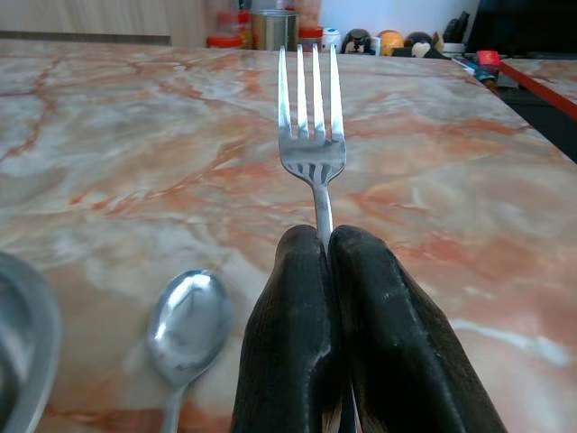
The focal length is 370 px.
> depth of pixel (229, 188)
(in centimetres)
28.0cm
> How far away from the viewer does pixel (462, 96) sit? (in centimetres)
49.0cm
> What's the depth to pixel (190, 269)? (in centimetres)
20.7cm
> Need depth of pixel (464, 262) from the camera. (in centimetres)
21.7cm
> When you look at this picture and think about how far things are from the camera, which would you say is nearer, pixel (158, 19) or pixel (208, 101)?
pixel (208, 101)
> I'm wondering how far pixel (208, 101) is from pixel (464, 262). (in centimetres)
34.5cm
> what is distance of pixel (558, 257) to the camera
(in centimetres)
22.3cm
